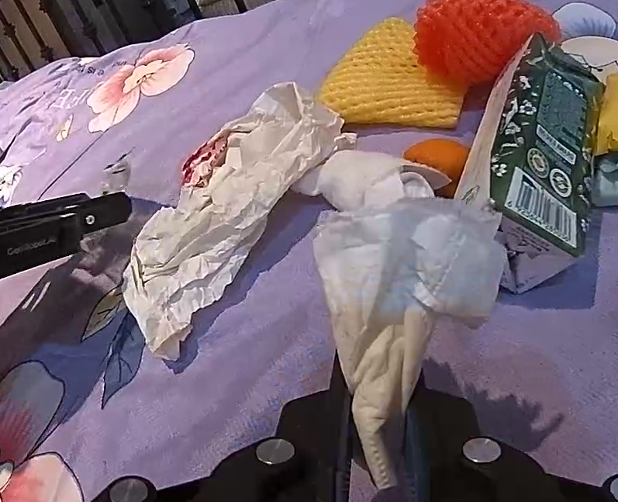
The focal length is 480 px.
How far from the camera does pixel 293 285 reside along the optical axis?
8.83 inches

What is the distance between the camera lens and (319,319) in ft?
0.669

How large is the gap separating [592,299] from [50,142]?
571mm

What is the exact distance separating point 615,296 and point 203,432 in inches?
6.87

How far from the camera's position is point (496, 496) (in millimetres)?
62

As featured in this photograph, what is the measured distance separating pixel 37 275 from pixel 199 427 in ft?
0.708

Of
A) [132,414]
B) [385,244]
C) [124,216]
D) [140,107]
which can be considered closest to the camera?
[385,244]

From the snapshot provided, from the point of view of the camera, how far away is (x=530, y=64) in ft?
0.632

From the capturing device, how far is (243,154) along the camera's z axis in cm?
26.0

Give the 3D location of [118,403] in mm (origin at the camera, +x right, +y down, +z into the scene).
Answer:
(-94, 72, 210)

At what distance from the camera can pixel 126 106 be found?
455 millimetres

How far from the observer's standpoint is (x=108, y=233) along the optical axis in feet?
1.005

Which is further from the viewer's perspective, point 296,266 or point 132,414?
point 296,266

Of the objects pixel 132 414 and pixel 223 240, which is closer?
pixel 132 414

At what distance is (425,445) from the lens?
0.078 meters

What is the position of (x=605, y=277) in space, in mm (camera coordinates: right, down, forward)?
(120, 11, 168)

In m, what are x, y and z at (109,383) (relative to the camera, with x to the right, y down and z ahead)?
(-0.102, 0.066, 0.221)

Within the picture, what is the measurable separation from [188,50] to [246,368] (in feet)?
1.265

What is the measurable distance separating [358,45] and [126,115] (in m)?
0.260

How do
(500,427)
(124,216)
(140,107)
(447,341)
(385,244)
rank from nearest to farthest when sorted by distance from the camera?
1. (385,244)
2. (500,427)
3. (447,341)
4. (124,216)
5. (140,107)

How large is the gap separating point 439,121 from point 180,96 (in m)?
0.257

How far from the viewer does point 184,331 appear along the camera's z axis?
216mm

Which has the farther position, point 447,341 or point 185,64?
point 185,64
